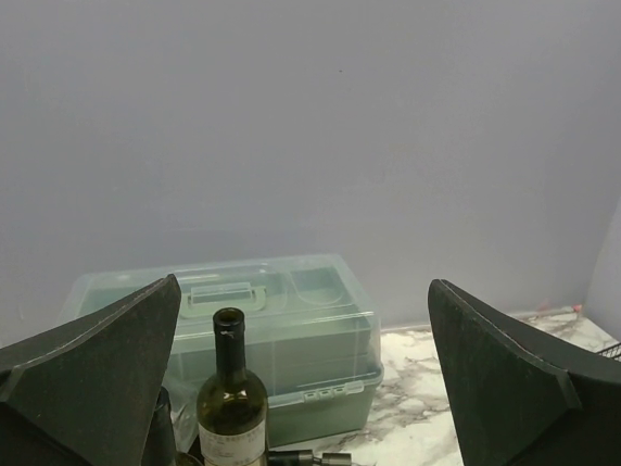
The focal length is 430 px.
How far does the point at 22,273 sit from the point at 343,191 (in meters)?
0.54

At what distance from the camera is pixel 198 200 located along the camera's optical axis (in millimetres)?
696

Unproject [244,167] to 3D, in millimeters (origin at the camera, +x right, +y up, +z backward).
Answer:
(-106, 105, -691)

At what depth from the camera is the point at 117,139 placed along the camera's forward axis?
634mm

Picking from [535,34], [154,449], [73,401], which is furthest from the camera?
[535,34]

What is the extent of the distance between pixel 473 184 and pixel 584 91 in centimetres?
26.0

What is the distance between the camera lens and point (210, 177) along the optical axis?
0.69 meters

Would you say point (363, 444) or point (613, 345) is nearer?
point (363, 444)

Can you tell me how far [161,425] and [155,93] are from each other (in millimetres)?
477

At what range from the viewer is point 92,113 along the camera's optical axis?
612mm

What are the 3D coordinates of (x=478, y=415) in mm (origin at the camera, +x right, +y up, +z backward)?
(42, -45, -104)

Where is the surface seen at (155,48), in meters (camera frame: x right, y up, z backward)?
(-0.216, 0.257, -0.597)

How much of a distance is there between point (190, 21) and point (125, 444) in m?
0.61

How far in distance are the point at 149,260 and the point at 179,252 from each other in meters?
0.05

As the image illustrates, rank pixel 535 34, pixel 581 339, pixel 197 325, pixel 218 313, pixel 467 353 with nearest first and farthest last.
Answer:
1. pixel 467 353
2. pixel 218 313
3. pixel 197 325
4. pixel 535 34
5. pixel 581 339

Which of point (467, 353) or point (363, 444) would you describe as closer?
point (467, 353)

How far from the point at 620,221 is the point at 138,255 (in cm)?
95.8

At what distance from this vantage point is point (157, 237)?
70.6cm

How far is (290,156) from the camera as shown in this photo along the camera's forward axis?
699 mm

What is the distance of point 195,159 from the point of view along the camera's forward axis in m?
0.67

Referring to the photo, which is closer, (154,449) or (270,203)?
(154,449)

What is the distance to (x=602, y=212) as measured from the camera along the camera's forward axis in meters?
0.88

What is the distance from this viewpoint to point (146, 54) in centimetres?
59.7
